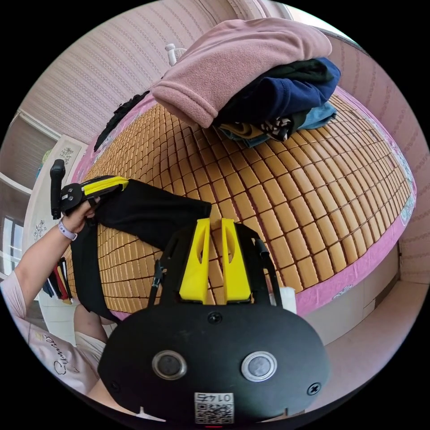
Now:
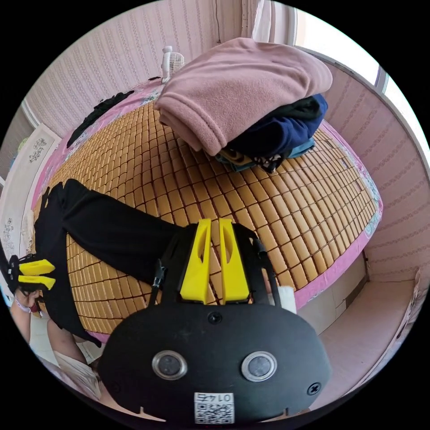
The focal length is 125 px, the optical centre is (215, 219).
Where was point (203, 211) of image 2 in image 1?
[216, 190]
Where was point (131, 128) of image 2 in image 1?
[150, 124]
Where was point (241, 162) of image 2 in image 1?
[251, 135]
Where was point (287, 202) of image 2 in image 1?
[310, 176]
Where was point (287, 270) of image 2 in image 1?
[309, 256]
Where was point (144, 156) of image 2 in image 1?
[162, 147]
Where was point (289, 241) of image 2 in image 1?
[312, 222]
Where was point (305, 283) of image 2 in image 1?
[331, 274]
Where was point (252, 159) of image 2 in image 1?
[260, 129]
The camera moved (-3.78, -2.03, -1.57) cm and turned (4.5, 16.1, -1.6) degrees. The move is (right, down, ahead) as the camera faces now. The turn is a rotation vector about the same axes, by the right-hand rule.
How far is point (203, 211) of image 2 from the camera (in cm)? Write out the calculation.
Match in image 1: (216, 190)
Lens distortion: small
Corrected for the turn = (216, 190) rotated by (-4.5, -16.1, 1.6) degrees = (181, 199)
Shift in x = 181 - 203 = -22 px
Pixels from centre = 181 - 215 = -34 px
Depth = (focal length * move right - pixels from centre * move ahead) / shift = (125 * (-3.78) - (-34) * (-1.57)) / (-22) = (-472.5 - 53.38) / (-22) = -525.88 / (-22) = 23.9 cm
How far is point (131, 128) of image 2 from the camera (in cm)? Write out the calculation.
Match in image 1: (150, 124)
Lens distortion: too large to triangulate
Depth ≈ 36.6 cm
